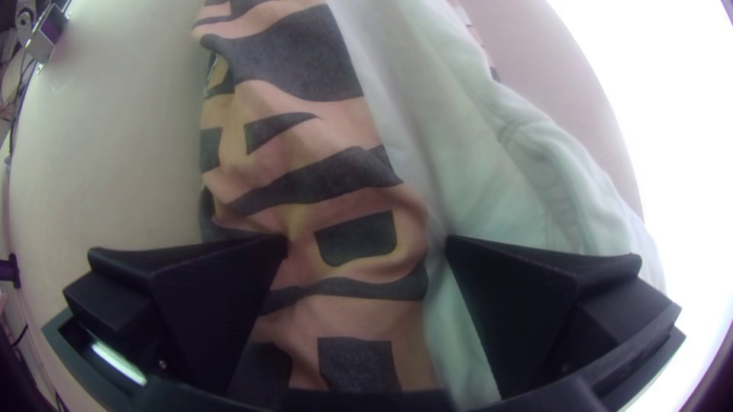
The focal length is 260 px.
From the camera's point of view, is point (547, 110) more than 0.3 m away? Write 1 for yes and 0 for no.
0
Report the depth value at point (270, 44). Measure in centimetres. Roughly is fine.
roughly 9 cm
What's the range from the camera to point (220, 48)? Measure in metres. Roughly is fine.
roughly 0.09 m
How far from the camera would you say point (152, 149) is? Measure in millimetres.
roughly 113 mm
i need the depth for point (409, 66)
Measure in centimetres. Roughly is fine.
roughly 10 cm
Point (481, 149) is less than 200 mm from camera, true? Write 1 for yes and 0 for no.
1
